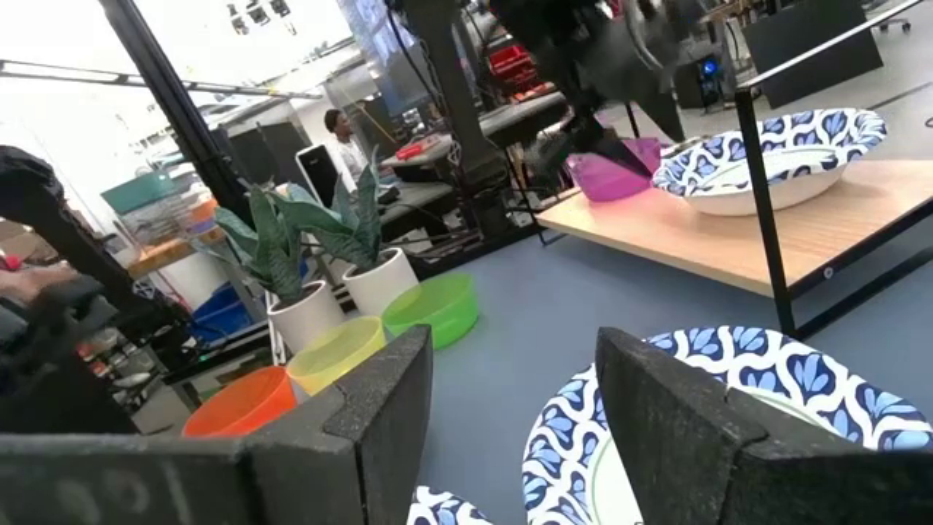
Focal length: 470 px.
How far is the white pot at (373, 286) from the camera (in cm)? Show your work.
Physical size ≈ 9.0 cm
Opposite edges: (353, 297), (410, 268)
Size in the image = √((410 - 353)² + (297 - 268)²) = 64 px
Distance = focal length · physical size / size in the image = 470 · 9.0 / 64 = 66.1 cm
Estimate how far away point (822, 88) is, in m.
3.021
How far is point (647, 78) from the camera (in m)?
0.355
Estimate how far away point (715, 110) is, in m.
3.795
